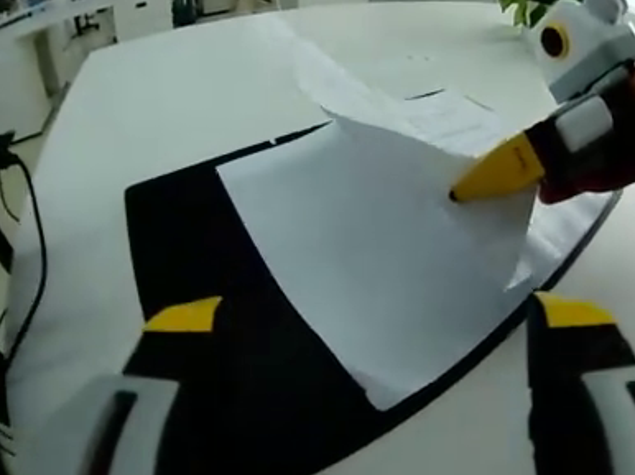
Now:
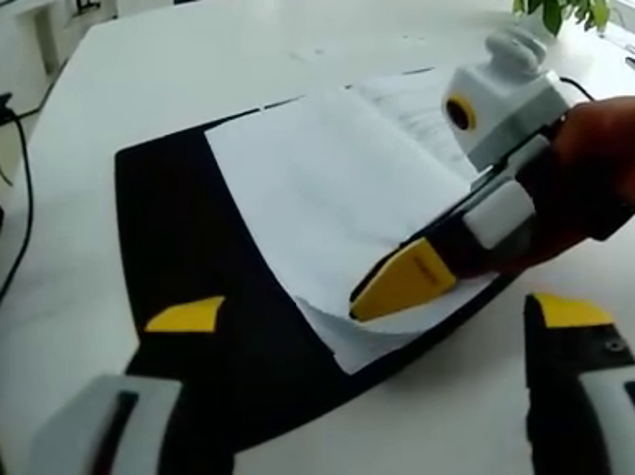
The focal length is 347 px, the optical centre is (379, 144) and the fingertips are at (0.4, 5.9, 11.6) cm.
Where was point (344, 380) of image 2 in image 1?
[376, 417]
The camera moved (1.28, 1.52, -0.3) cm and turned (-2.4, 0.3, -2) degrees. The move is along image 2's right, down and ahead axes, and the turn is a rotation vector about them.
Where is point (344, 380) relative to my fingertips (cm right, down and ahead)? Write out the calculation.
Same point in image 1: (376, 417)
Lens distortion: too large to triangulate
Depth ≈ 16.8 cm
Right of the camera ≈ -2.0 cm
Down from the camera ≈ 13.8 cm
Offset = (right, down, depth) - fingertips = (-2.0, 13.8, 16.8) - (0.4, 5.9, 11.6) = (-2.4, 7.9, 5.2) cm
Between the fingers? no
